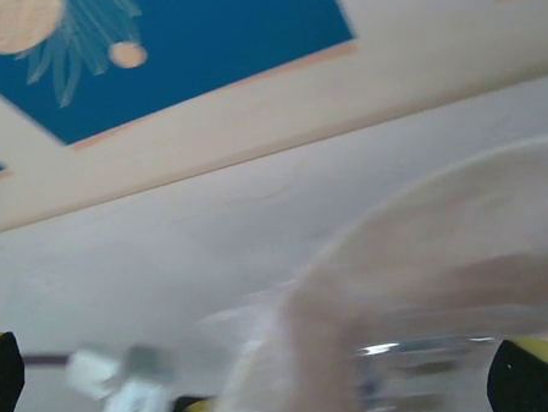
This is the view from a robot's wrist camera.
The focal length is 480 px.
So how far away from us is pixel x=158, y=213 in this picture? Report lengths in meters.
0.683 meters
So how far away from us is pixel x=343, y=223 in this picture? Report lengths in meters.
0.539 meters
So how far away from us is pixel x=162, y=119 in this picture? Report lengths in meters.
0.597 meters
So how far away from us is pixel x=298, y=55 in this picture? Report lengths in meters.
0.507 meters
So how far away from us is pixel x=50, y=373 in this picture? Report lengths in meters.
0.628 meters
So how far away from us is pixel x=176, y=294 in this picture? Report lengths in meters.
0.597 meters
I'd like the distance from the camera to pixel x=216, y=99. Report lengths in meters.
0.565 meters
